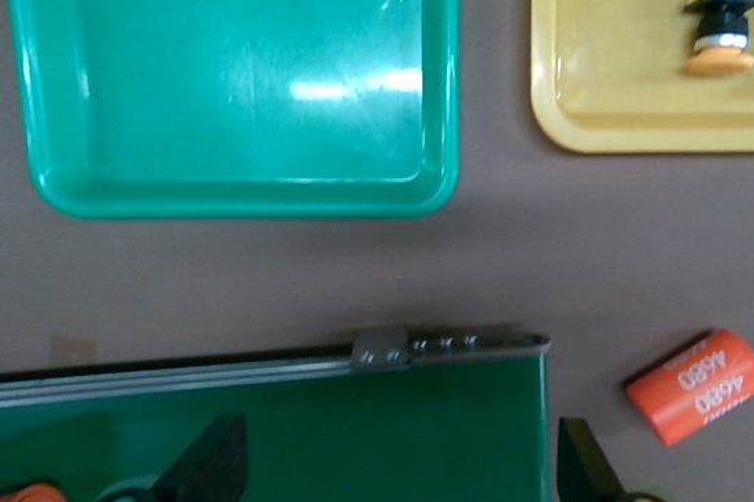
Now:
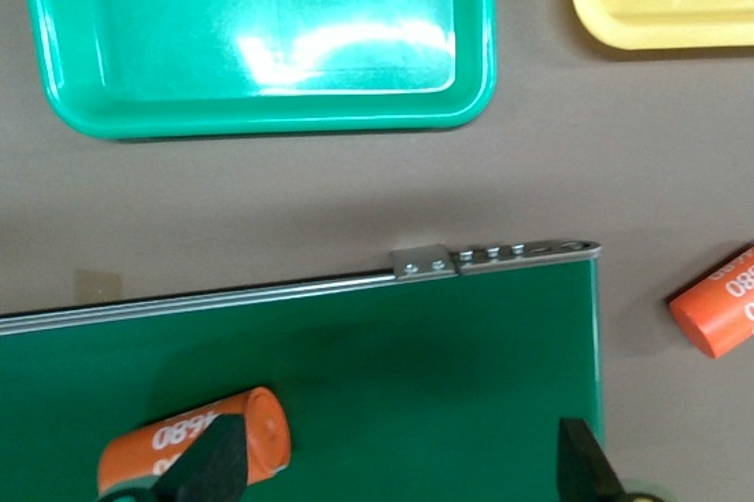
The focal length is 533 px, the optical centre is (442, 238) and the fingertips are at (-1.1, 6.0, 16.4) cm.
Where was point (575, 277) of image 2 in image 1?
[524, 373]
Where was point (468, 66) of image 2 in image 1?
[432, 162]
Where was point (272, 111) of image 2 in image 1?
[246, 197]
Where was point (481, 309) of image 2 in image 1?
[432, 400]
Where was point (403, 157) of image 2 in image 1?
[370, 240]
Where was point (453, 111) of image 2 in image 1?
[416, 203]
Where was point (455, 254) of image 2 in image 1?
[412, 341]
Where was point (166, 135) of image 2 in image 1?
[143, 218]
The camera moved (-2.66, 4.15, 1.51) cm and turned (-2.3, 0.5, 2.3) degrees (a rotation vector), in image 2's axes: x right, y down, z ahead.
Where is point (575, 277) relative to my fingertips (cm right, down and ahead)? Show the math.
Same point in image 1: (524, 373)
Lens distortion: small
Corrected for the turn = (524, 373) rotated by (2.3, -0.5, -2.3) degrees = (523, 347)
Shift in y = 347 − 277 = 70 px
Pixels from centre = 347 − 238 = 109 px
Depth = (focal length × move down − pixels from centre × move ahead) ÷ shift = (533 × 4.15 − 109 × 1.51) ÷ 70 = (2211.95 − 164.59) ÷ 70 = 2047.36 ÷ 70 = 29.2 cm
Right of the camera = (x − centre x) × depth ÷ focal length = (575 − 442) × 29.2 ÷ 533 = 7.3 cm
Down from the camera = (y − centre y) × depth ÷ focal length = (277 − 238) × 29.2 ÷ 533 = 2.1 cm
Offset = (right, down, depth) − fingertips = (7.3, 2.1, 29.2) − (-1.1, 6.0, 16.4) = (8.4, -3.9, 12.8) cm
Between the fingers? no
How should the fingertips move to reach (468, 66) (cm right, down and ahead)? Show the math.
Same point in image 1: (432, 162)
Lens distortion: small
Corrected for the turn = (432, 162) rotated by (2.3, -0.5, -2.3) degrees = (424, 141)
Shift in y = 141 − 66 = 75 px
Pixels from centre = 141 − 238 = -97 px
Depth = (focal length × move down − pixels from centre × move ahead) ÷ shift = (533 × 4.15 − (-97) × 1.51) ÷ 75 = (2211.95 − (-146.47)) ÷ 75 = 2358.42 ÷ 75 = 31.4 cm
Right of the camera = (x − centre x) × depth ÷ focal length = (468 − 442) × 31.4 ÷ 533 = 1.5 cm
Down from the camera = (y − centre y) × depth ÷ focal length = (66 − 238) × 31.4 ÷ 533 = -10.1 cm
Offset = (right, down, depth) − fingertips = (1.5, -10.1, 31.4) − (-1.1, 6.0, 16.4) = (2.6, -16.1, 15.0) cm
Between the fingers? no
